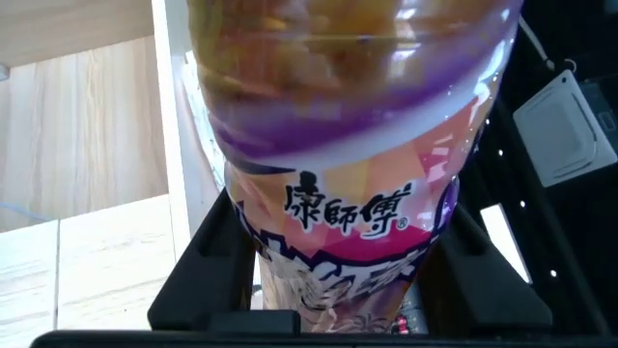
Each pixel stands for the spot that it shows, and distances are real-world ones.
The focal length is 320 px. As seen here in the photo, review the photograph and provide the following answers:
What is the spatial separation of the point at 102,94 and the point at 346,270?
1.194m

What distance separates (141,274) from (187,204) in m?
0.085

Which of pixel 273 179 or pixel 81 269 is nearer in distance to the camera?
pixel 273 179

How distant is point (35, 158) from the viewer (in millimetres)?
969

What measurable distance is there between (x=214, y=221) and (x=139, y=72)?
113.6 centimetres

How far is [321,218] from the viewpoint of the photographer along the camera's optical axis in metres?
0.067

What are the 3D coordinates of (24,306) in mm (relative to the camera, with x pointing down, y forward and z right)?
(141, 338, -297)

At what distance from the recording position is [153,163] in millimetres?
920

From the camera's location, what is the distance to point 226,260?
8.1cm

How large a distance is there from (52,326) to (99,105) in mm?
873

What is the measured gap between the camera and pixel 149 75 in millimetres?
1028

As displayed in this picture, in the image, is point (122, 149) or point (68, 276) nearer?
point (68, 276)

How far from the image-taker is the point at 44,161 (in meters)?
0.960

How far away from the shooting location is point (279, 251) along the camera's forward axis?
3.08 inches

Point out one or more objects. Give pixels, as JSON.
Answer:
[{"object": "bottle", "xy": [357, 145]}]

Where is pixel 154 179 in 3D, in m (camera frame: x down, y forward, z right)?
(0.018, 0.903, -0.429)

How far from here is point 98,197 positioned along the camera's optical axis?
2.953 feet

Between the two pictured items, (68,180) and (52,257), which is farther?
(68,180)
